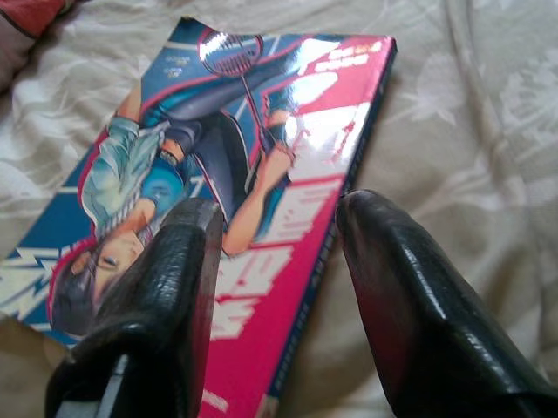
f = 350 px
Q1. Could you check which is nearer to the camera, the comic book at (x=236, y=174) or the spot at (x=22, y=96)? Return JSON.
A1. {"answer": "comic book at (x=236, y=174)"}

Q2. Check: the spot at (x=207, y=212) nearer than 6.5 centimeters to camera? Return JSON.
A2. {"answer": false}

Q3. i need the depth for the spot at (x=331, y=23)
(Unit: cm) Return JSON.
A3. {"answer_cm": 23.2}

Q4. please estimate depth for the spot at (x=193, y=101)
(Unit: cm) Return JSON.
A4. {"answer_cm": 20.8}

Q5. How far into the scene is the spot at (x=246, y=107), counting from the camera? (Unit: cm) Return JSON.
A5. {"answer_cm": 19.6}

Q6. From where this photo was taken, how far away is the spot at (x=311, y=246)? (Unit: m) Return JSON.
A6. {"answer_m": 0.146}

